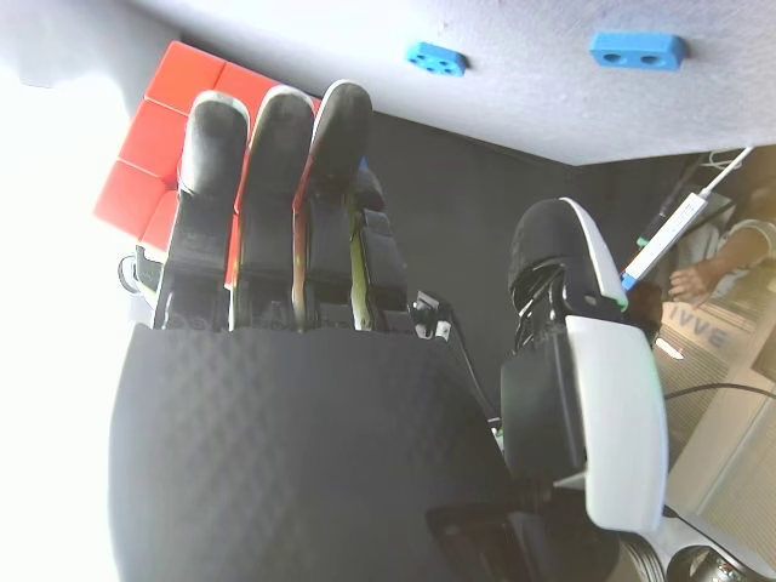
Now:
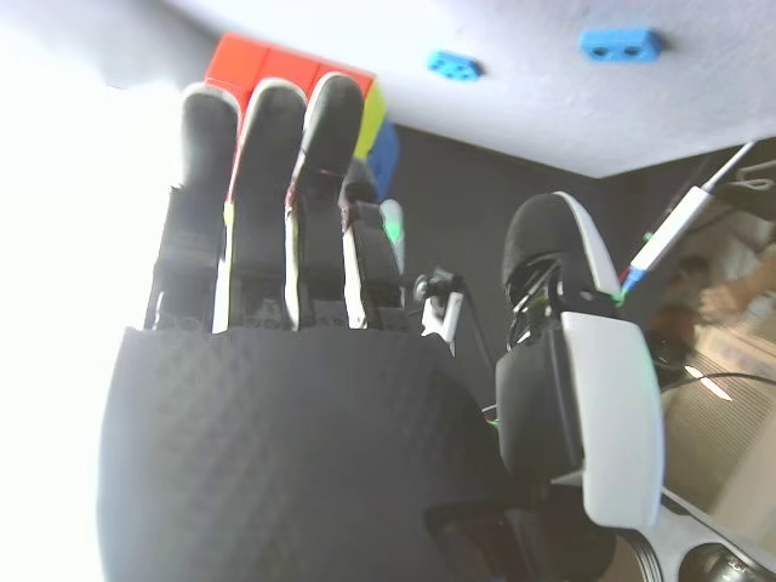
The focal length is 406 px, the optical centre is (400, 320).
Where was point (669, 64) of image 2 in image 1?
[686, 72]
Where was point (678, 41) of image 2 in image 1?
[704, 51]
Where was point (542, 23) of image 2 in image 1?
[548, 23]
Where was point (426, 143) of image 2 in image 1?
[398, 130]
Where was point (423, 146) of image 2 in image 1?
[395, 133]
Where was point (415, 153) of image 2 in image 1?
[387, 141]
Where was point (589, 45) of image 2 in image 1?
[601, 51]
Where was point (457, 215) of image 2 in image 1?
[433, 206]
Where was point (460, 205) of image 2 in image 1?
[435, 196]
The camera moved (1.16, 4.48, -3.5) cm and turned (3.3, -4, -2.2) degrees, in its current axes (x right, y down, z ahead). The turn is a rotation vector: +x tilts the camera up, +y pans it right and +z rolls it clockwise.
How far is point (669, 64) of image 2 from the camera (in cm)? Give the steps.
Match in image 1: (686, 72)
Lens distortion: too large to triangulate
Depth by eye ≈ 26.9 cm
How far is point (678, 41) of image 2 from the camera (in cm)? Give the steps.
Match in image 1: (704, 51)
Lens distortion: too large to triangulate
Depth by eye ≈ 23.5 cm
